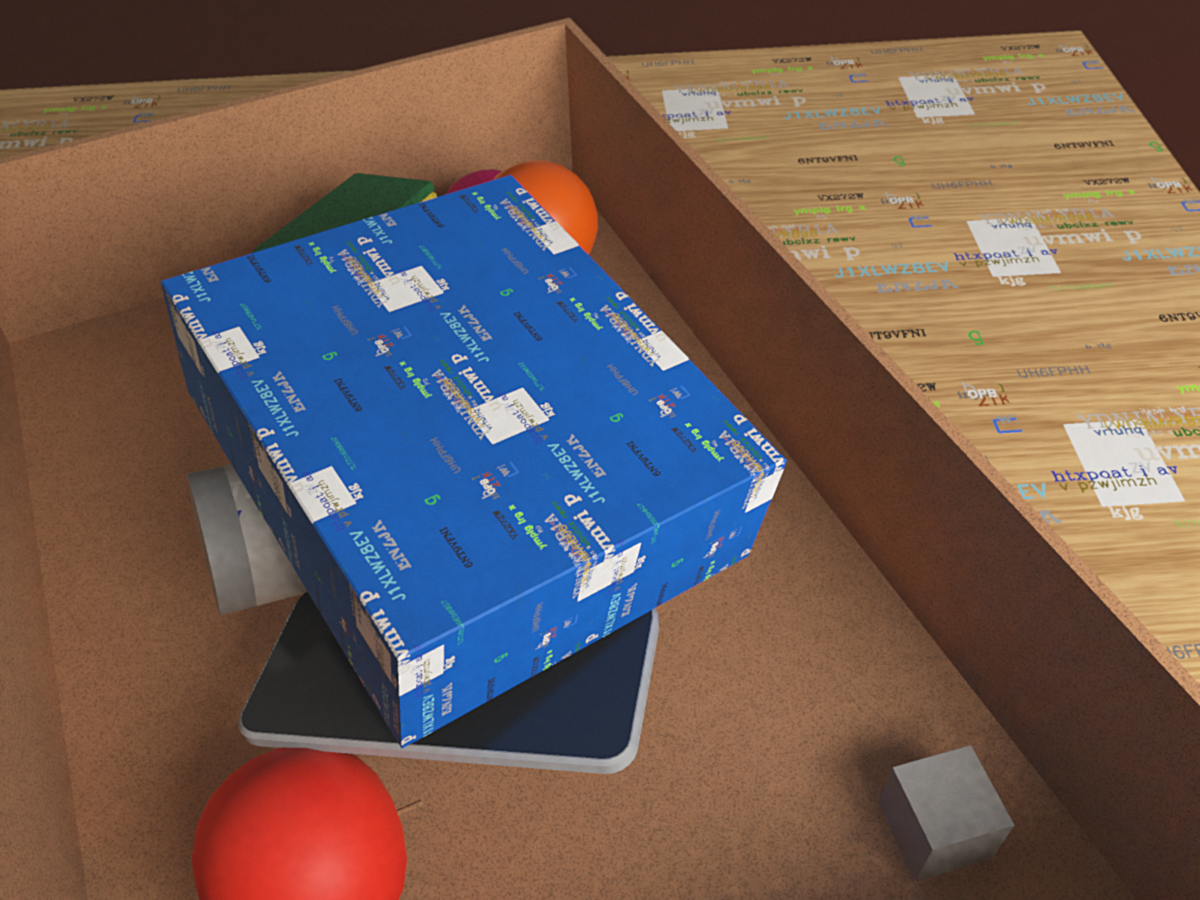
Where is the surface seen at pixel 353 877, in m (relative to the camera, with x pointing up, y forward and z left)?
(-0.152, 0.381, 0.088)

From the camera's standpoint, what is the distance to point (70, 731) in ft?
1.620

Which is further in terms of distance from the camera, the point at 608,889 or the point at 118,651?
the point at 118,651

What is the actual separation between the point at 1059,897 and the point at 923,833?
0.227ft

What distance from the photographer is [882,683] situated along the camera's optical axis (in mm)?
500

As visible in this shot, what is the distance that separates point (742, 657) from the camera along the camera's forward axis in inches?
20.11

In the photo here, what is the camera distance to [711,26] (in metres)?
2.539

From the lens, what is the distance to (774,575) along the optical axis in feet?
1.776

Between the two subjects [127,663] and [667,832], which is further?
[127,663]

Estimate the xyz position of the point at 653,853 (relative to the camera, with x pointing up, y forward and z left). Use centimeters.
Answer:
(-17.0, 45.0, -2.3)

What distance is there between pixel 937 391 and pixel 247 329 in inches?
15.69

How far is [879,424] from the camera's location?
0.493 metres

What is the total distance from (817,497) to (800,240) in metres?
0.226

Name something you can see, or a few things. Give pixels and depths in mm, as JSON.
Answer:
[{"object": "block", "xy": [944, 813], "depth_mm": 423}]

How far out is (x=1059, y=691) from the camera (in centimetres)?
43.3

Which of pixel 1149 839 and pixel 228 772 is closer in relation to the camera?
pixel 1149 839

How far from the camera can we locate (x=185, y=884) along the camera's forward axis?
1.464ft

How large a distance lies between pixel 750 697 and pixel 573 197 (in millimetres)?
273
